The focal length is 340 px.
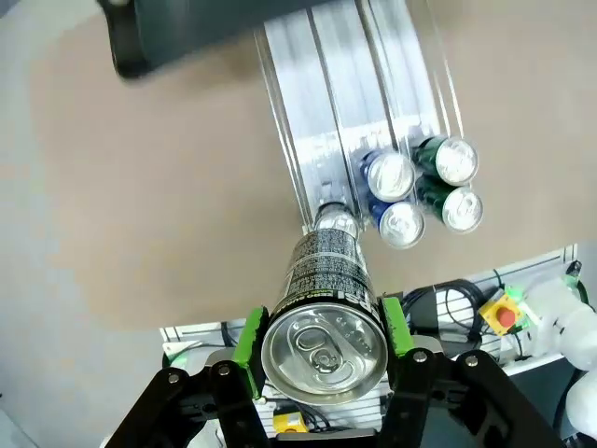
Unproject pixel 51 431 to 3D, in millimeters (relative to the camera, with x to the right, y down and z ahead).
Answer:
(-1405, 1068, 1258)

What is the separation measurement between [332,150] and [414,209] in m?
0.171

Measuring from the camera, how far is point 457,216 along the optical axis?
13.88 inches

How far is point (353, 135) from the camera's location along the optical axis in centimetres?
46.2

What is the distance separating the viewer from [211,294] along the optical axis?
56.2cm

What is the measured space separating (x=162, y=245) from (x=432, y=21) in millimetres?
564

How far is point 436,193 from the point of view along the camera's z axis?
376 mm

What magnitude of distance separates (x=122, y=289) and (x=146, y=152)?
26.6cm

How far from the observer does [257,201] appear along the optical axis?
508 millimetres

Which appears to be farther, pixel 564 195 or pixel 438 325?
pixel 438 325

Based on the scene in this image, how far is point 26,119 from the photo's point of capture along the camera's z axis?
47.8cm

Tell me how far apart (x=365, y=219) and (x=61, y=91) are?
594 mm

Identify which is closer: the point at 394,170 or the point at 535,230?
the point at 394,170

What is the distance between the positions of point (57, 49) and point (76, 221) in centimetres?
34.4

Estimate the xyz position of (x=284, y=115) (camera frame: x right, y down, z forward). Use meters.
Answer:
(-0.030, -0.180, 0.467)

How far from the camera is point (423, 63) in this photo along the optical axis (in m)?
0.424

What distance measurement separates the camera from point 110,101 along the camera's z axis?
46.9 centimetres

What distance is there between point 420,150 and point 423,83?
118 mm

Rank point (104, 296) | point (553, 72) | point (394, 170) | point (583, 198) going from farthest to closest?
1. point (104, 296)
2. point (583, 198)
3. point (553, 72)
4. point (394, 170)

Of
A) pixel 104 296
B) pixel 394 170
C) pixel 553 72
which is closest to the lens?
pixel 394 170

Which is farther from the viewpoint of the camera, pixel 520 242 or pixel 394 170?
pixel 520 242

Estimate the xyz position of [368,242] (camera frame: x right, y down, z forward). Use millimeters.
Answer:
(100, 4, 517)

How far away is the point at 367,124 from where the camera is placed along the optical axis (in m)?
0.457
